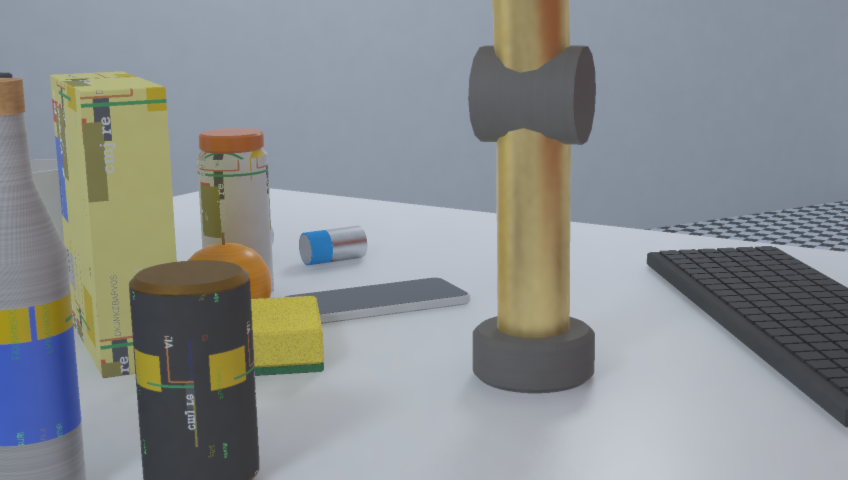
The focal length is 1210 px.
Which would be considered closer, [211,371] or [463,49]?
[211,371]

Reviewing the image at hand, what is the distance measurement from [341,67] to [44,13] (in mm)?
918

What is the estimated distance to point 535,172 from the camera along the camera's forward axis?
2.640 feet

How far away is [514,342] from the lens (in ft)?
2.69

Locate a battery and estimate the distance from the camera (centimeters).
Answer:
[332,245], 119.3 centimeters

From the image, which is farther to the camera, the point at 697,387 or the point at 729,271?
the point at 729,271

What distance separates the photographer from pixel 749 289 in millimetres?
1013

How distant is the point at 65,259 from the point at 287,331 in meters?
0.24

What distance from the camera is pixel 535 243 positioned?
815mm

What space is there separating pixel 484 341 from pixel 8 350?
32.9 centimetres

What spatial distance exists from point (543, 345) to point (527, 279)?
1.81 inches

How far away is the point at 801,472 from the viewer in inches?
27.01

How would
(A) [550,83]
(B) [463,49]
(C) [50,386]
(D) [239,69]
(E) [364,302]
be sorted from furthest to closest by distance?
1. (B) [463,49]
2. (D) [239,69]
3. (E) [364,302]
4. (A) [550,83]
5. (C) [50,386]

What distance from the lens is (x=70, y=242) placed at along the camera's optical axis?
3.167 feet

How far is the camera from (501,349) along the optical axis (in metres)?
0.82

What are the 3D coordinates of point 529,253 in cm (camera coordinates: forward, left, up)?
(81.7, -7.1, -0.9)

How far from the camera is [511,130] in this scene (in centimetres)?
80.4

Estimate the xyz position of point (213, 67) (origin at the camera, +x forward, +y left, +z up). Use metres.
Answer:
(3.608, 0.629, 0.516)

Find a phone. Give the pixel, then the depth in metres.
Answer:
(387, 299), 1.037 metres
